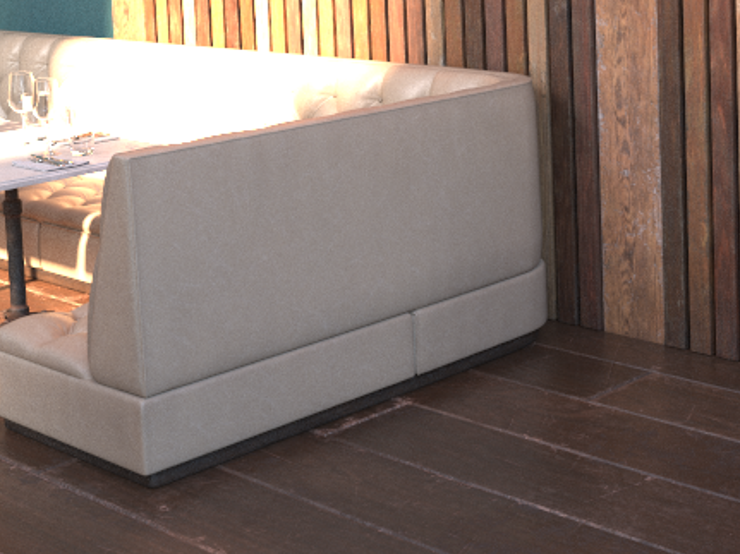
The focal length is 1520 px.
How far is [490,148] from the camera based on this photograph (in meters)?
4.66

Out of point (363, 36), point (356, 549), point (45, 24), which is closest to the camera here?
point (356, 549)

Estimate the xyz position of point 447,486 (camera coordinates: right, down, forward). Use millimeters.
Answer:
(196, 513, 3919)

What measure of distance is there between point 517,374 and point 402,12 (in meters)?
1.48

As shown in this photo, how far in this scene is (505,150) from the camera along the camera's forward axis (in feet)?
15.5

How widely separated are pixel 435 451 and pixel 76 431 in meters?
0.94

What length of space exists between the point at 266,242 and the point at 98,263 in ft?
1.45

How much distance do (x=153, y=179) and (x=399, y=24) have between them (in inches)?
73.4

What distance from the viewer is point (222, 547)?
12.0ft

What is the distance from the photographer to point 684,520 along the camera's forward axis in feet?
11.9

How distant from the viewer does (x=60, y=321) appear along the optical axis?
173 inches

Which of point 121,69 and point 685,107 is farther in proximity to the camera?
point 121,69

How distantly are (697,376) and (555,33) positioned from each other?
1.20m

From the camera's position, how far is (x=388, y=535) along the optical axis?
3664 mm

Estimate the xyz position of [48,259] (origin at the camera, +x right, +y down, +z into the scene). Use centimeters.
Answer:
(-122, -8, 598)

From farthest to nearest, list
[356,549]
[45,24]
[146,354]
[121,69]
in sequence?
1. [45,24]
2. [121,69]
3. [146,354]
4. [356,549]

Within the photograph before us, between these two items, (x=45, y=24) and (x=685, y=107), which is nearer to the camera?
(x=685, y=107)

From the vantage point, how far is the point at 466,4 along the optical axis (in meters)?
5.19

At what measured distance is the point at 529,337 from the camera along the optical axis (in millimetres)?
4966

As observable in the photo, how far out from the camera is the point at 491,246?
15.5ft

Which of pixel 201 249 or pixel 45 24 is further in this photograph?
pixel 45 24

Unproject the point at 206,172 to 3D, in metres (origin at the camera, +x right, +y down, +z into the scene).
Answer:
(-0.42, -0.27, 3.94)

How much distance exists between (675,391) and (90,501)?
1.67 metres
